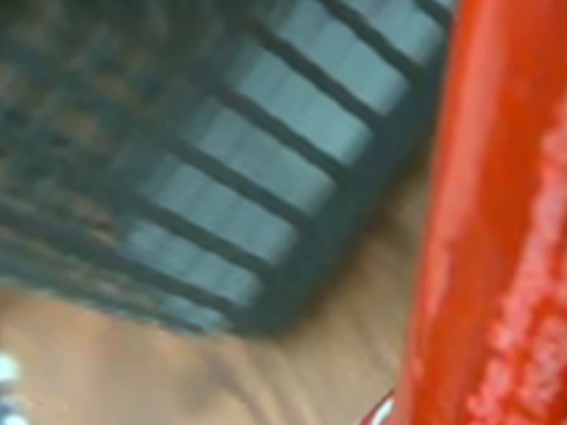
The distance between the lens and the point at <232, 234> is 0.500 m.
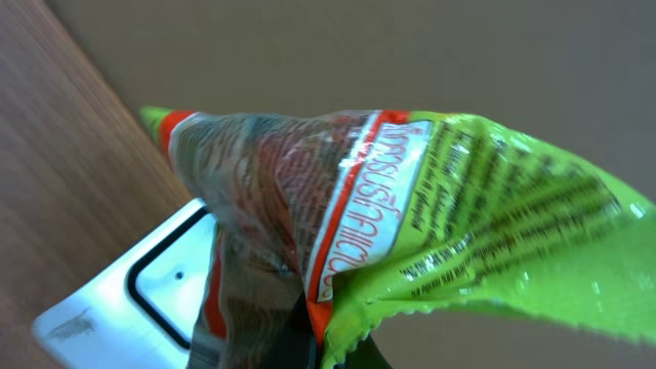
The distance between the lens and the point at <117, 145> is 0.298 m.
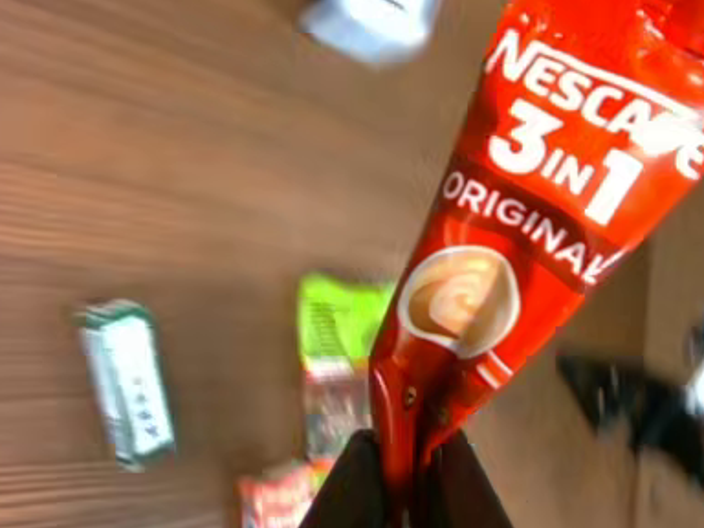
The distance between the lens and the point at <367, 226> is 0.538 m.
